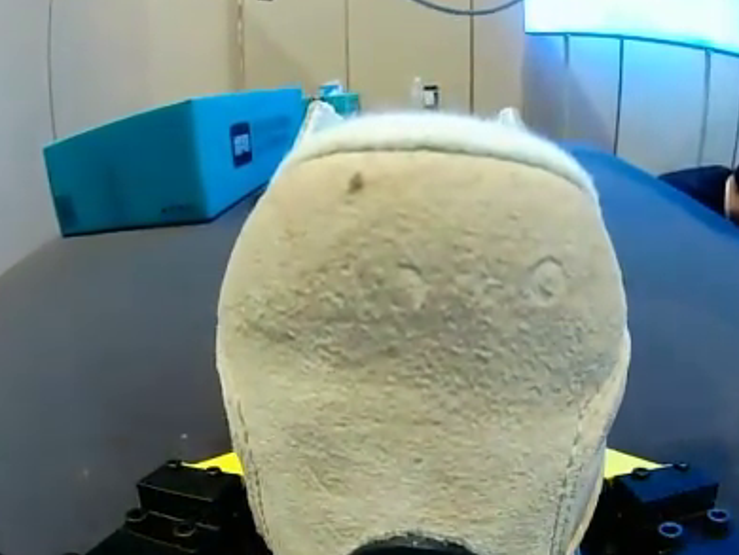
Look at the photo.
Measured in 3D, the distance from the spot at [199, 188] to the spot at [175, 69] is 235.7 centimetres.
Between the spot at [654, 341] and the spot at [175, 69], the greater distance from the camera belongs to the spot at [175, 69].
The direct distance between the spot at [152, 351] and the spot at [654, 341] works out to 29.2 centimetres.
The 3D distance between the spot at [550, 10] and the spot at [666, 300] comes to 179.3 centimetres.
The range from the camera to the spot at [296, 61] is 234.5 centimetres.
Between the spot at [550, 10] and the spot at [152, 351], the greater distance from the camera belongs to the spot at [550, 10].
